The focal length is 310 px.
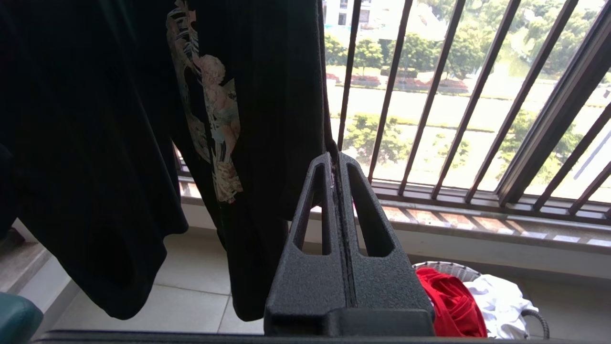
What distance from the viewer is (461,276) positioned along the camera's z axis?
939mm

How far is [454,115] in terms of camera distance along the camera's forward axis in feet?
3.254

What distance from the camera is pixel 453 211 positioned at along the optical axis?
117.2 centimetres

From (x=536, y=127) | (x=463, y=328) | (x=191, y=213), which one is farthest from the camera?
(x=191, y=213)

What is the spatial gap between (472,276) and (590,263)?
0.609m

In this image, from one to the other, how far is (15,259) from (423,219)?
1359 mm

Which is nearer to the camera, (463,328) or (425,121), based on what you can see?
(463,328)

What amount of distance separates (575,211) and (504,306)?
0.588 metres

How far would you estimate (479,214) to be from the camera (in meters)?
1.163

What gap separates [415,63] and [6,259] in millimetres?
1379

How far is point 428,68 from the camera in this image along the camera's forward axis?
2.948 ft

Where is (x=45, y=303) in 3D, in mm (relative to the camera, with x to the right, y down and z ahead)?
(-897, 444, 1054)

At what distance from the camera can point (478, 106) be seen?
96.4 centimetres

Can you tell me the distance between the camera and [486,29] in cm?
81.3

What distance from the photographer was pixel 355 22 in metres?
0.832

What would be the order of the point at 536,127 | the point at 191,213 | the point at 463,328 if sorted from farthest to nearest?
the point at 191,213 → the point at 536,127 → the point at 463,328

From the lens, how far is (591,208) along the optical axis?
1148 mm

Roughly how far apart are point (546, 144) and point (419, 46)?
539mm

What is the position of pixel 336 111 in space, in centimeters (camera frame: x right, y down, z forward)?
(9.7, -20.8, 102.6)

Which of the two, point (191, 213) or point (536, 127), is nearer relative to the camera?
point (536, 127)

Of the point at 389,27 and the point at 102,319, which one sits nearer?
the point at 389,27

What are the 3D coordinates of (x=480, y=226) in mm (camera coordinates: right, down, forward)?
(638, 191, 1135)

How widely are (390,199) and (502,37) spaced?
0.625 metres
